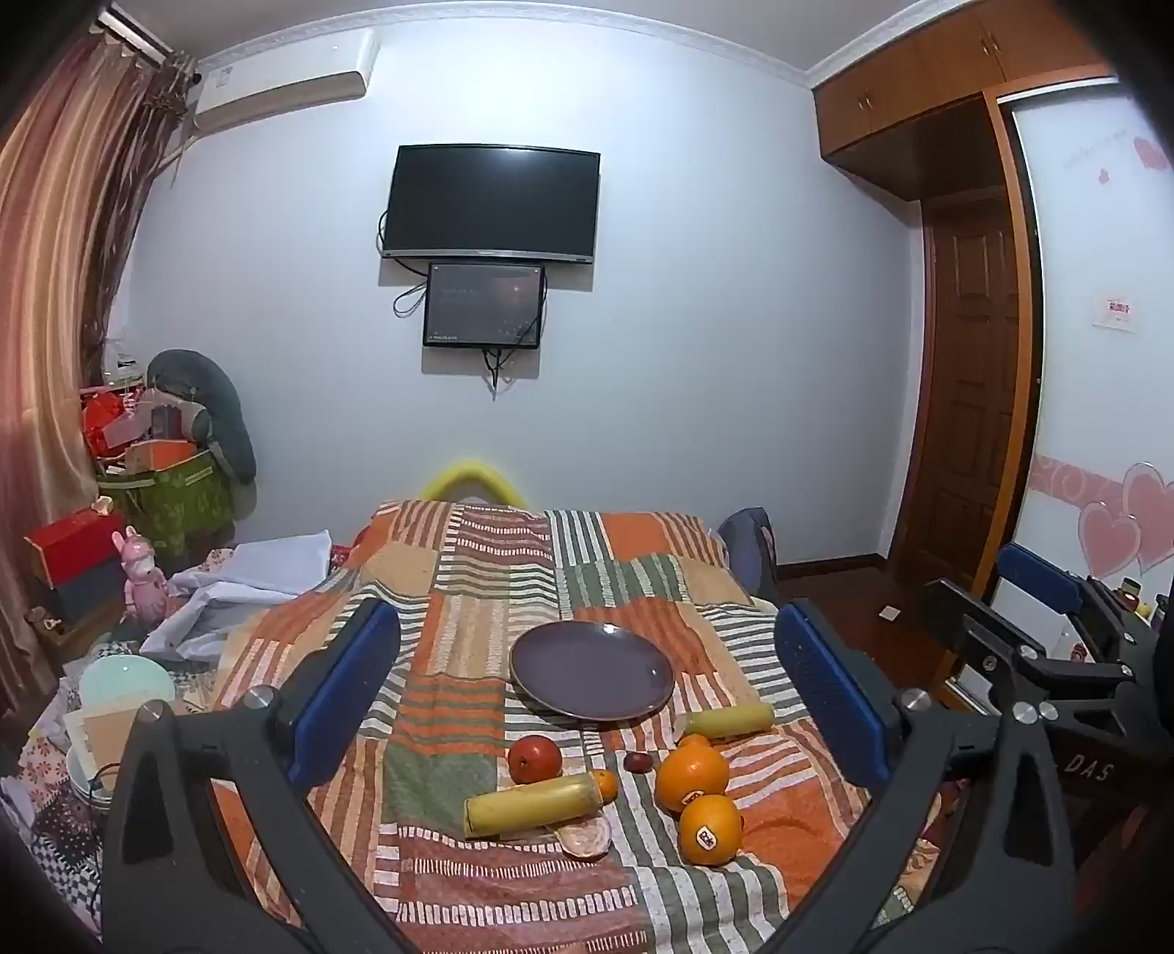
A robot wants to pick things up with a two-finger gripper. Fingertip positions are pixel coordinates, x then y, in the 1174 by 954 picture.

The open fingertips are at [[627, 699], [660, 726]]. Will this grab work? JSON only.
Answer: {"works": true}

